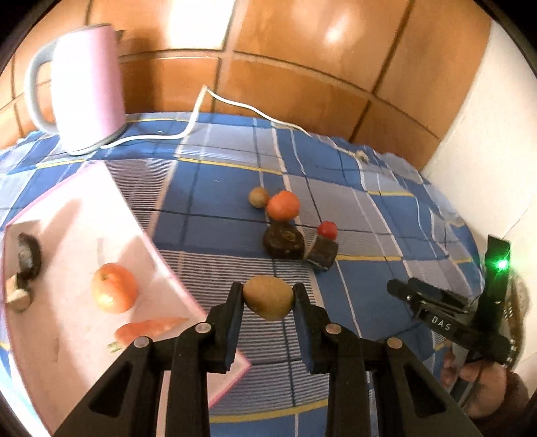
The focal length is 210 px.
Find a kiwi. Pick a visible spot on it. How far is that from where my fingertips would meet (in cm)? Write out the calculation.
Where the fingertips would meet: pixel (266, 288), depth ≈ 13.1 cm
Kiwi: pixel (267, 298), depth ≈ 10.0 cm
Ahead = object depth - fingertip depth = 10.0 - 13.1 = -3.1 cm
Right of the fingertips ≈ 0.1 cm
Down from the fingertips ≈ -0.3 cm
Total distance = √(ahead² + right² + down²) = √((-3.1)² + 0.1² + (-0.3)²) = 3.1 cm
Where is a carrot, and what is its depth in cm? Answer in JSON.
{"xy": [148, 328], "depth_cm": 12.2}
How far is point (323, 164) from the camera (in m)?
0.379
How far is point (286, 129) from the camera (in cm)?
40.0
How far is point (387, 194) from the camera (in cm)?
36.9
